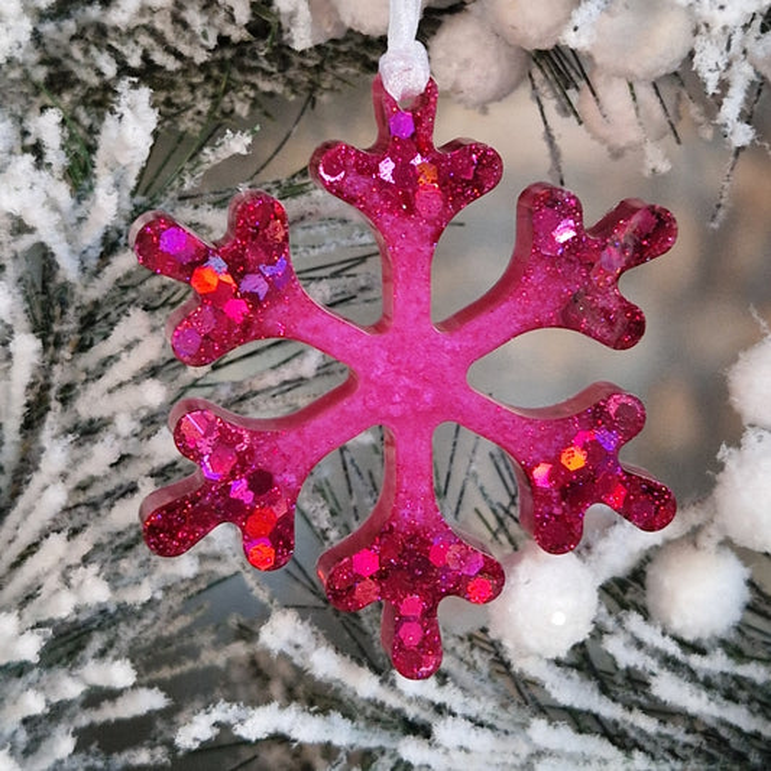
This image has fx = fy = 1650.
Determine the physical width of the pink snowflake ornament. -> 79 mm
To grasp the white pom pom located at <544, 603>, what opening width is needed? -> 16 mm
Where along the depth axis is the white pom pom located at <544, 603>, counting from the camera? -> 229 mm
